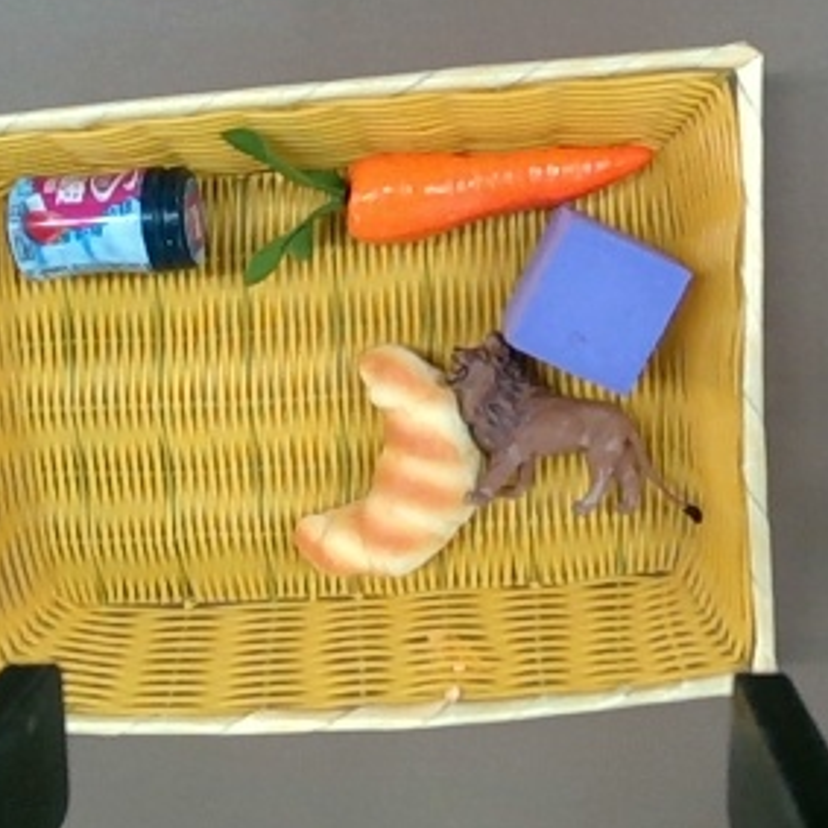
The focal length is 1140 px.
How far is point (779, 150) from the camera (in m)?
0.54
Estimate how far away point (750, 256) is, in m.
0.48
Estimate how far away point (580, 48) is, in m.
0.54
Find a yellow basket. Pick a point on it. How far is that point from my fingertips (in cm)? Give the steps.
Where the fingertips would meet: pixel (409, 697), depth ≈ 16.4 cm
Yellow basket: pixel (121, 440), depth ≈ 56.7 cm
Ahead = object depth - fingertip depth = 56.7 - 16.4 = 40.3 cm
Right of the fingertips ≈ -17.1 cm
Down from the fingertips ≈ 1.8 cm
Distance = sqrt(ahead^2 + right^2 + down^2) = sqrt(40.3^2 + (-17.1)^2 + 1.8^2) = 43.8 cm
